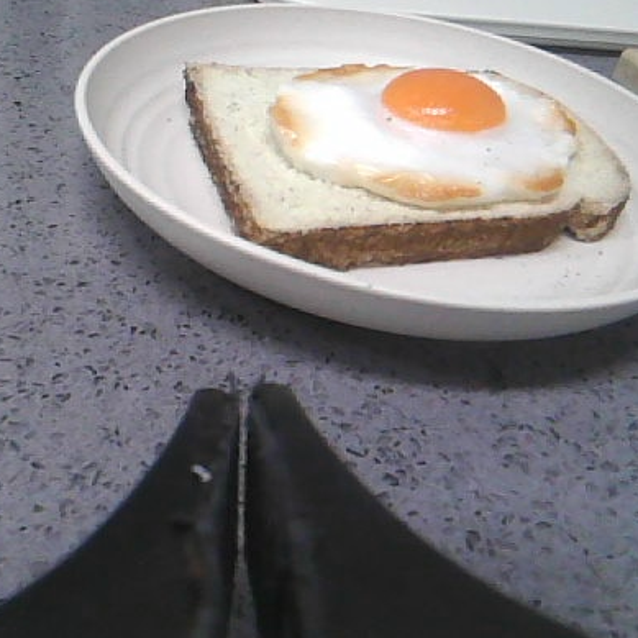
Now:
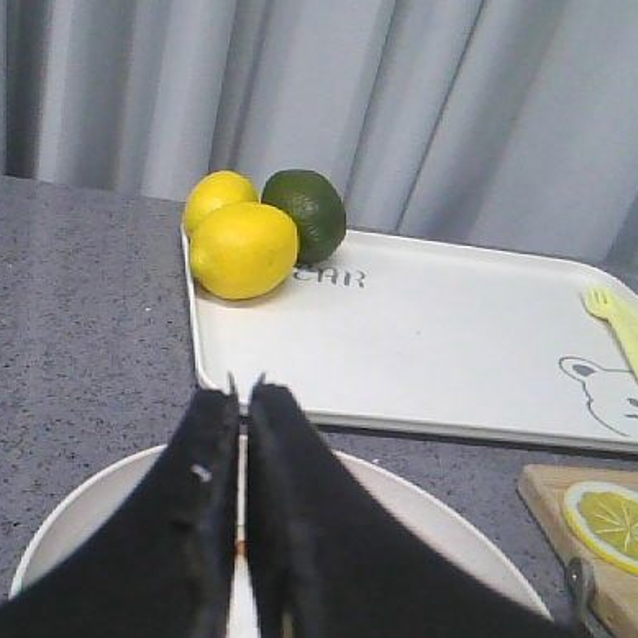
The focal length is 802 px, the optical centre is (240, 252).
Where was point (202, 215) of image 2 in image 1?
out of view
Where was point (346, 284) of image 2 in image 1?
out of view
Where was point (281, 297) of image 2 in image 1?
out of view
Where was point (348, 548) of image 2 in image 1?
on the gripper
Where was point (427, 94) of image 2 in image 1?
out of view
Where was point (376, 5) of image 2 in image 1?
out of view
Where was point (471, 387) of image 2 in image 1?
[554, 13]
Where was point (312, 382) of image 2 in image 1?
[379, 5]
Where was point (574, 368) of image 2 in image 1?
out of view
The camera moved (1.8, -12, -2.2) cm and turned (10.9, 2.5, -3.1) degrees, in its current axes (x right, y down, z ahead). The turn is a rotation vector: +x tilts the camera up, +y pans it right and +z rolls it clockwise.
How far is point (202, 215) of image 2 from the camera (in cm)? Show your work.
Same point in image 1: out of view, so can't triangulate
Depth: about 58.3 cm
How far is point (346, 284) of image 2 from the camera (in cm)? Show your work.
Same point in image 1: out of view, so can't triangulate
Depth: about 61.0 cm
